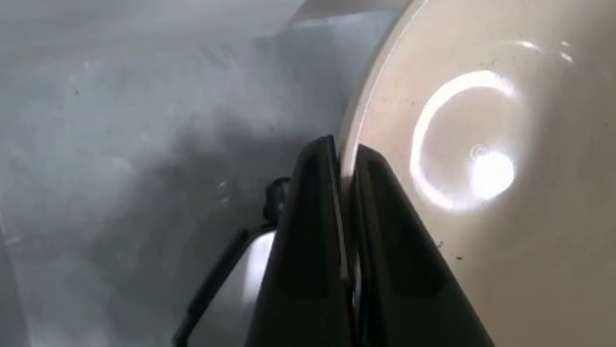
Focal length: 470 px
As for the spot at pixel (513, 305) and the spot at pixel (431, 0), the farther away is the spot at pixel (513, 305).
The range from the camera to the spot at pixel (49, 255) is 66.5 centimeters.
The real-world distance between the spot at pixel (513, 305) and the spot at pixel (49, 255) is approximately 66.9 centimeters.
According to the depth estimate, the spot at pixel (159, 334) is 72.6 centimeters from the camera.
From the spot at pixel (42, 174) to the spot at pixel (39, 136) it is 5.4 centimeters.
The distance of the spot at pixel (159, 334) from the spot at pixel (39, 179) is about 29.2 centimeters.
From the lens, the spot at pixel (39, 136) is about 64.3 centimeters away.
